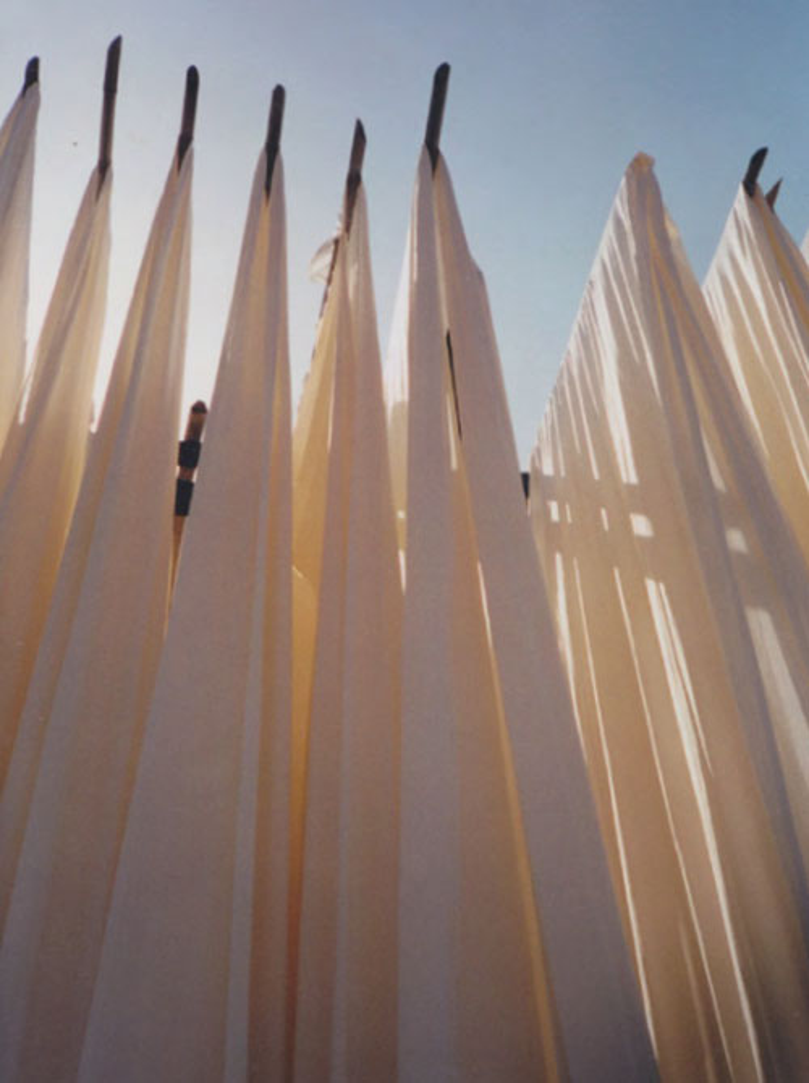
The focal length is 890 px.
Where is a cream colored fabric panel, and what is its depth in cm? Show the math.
Location: (539, 703)
Opposite edges: (442, 159), (610, 1072)
Apparent span = √((610 - 442)² + (1072 - 159)²) = 928 px
True span ≈ 199.0 cm
Depth = focal length · true span / apparent span = 890 · 199.0 / 928 = 190.9 cm
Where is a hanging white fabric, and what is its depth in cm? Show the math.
Location: (216, 737)
Opposite edges: (183, 1074), (280, 161)
Apparent span = √((280 - 183)² + (1074 - 161)²) = 918 px
True span ≈ 191.1 cm
Depth = focal length · true span / apparent span = 890 · 191.1 / 918 = 185.3 cm
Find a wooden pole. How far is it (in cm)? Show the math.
Location: (186, 475)
Opposite edges: (172, 585), (199, 400)
Apparent span = √((199 - 172)² + (585 - 400)²) = 187 px
True span ≈ 65.1 cm
Depth = focal length · true span / apparent span = 890 · 65.1 / 187 = 309.8 cm
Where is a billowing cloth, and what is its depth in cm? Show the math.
Location: (345, 687)
Opposite edges: (345, 1075), (358, 195)
Apparent span = √((358 - 345)² + (1075 - 195)²) = 880 px
True span ≈ 202.2 cm
Depth = focal length · true span / apparent span = 890 · 202.2 / 880 = 204.5 cm
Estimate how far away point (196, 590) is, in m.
2.058
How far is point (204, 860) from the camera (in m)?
1.787
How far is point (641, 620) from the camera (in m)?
2.444
